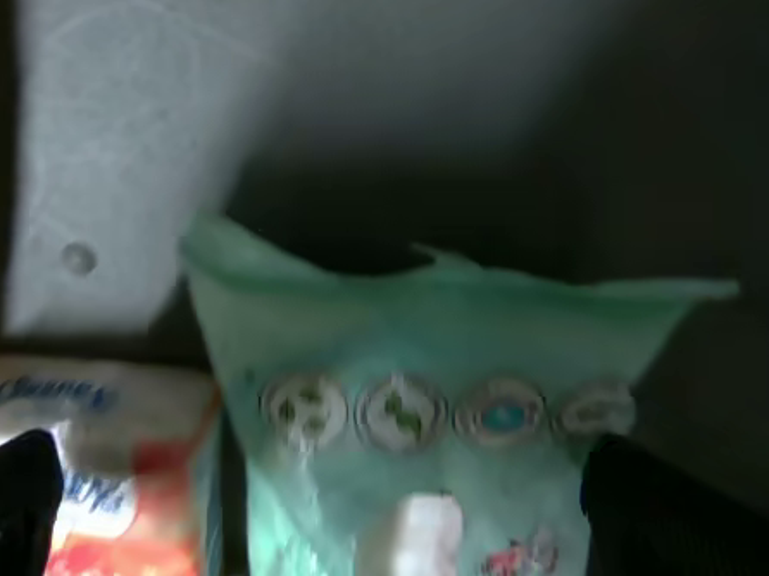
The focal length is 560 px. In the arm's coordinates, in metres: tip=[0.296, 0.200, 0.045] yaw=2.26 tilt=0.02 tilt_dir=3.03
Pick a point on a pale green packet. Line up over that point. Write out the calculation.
Pale green packet: at (454, 421)
Where the gripper would land: (312, 464)
Offset right in the picture ≈ 0.023 m
Offset up in the picture ≈ 0.012 m
Picture right, in the arm's axes = (cos(yaw), sin(yaw)) = (cos(2.26), sin(2.26)) = (-0.636, 0.772)
Picture up, in the arm's axes = (-sin(yaw), cos(yaw)) = (-0.772, -0.636)
Move = offset right × picture right + offset up × picture up = 0.023 × (-0.636, 0.772) + 0.012 × (-0.772, -0.636) = (-0.024, 0.010) m
Target = tip + move = (0.296, 0.200) + (-0.024, 0.010) = (0.272, 0.210) m
Distance to move = √((-0.024)² + 0.010²) = 0.026 m
Lined up before the move (within 0.02 m)? 0.026 ≥ 0.02, so no
